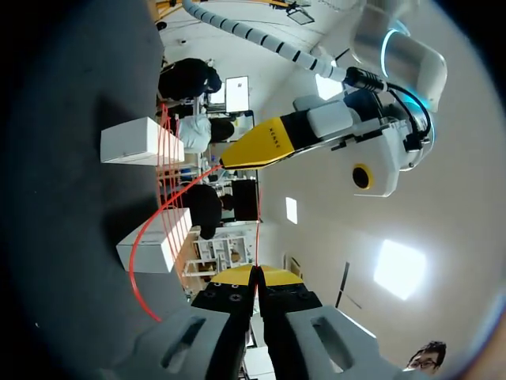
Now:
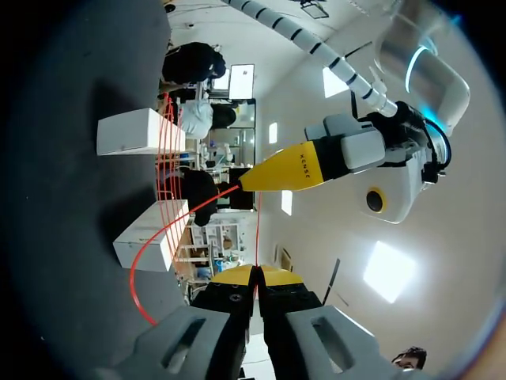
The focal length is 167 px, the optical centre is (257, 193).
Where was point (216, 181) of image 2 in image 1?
[219, 194]
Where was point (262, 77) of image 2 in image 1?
[257, 88]
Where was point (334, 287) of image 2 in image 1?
[346, 291]
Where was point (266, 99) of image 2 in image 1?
[263, 110]
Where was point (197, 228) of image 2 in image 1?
[204, 242]
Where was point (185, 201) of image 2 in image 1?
[187, 209]
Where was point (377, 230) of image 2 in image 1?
[384, 229]
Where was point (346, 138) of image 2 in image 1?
[311, 110]
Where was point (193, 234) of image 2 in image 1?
[200, 249]
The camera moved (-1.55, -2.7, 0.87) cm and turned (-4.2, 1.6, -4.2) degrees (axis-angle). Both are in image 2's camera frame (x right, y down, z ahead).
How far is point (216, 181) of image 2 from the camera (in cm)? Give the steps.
Match in image 1: (219, 194)
Lens distortion: small
Without the rotation = (219, 194) rotated by (4.2, -1.6, 4.2) degrees = (214, 179)
Parallax in x = 214 − 216 = -2 px, too small to triangulate
Estimated depth ≈ 222.6 cm
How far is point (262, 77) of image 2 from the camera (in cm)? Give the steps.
Match in image 1: (257, 88)
Lens distortion: too large to triangulate
Estimated depth ≈ 373.2 cm
